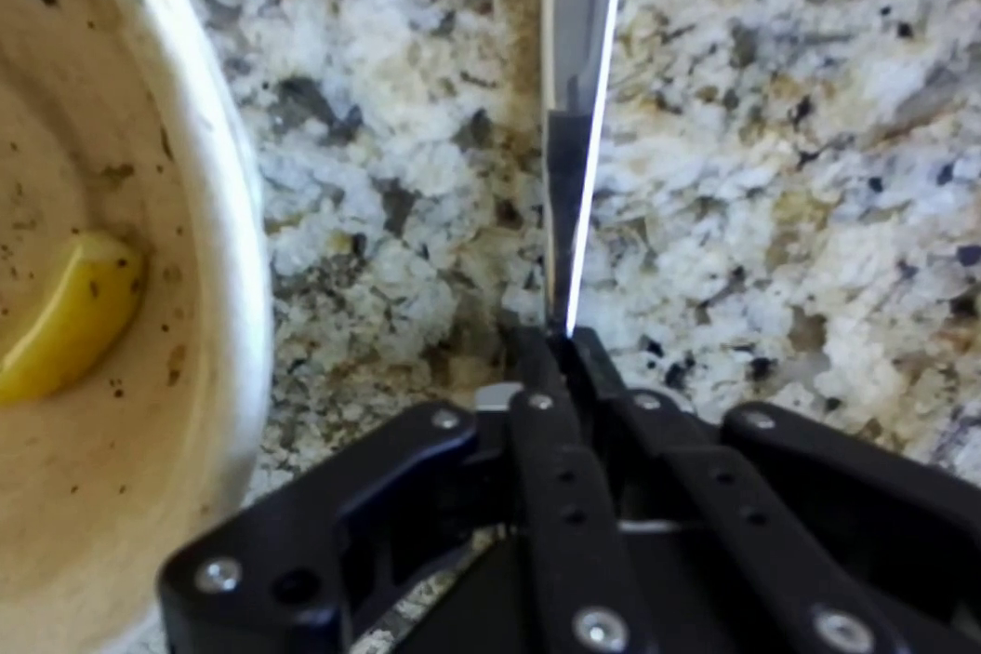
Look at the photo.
(1) Taking max over x of the image's centre point and the topmost bowl seen at [53, 126], which would be picked, the object or the centre?
Solution: the centre
(2) If this photo were flipped horizontally, which side would the lemon wedge be on, left or right?
Solution: right
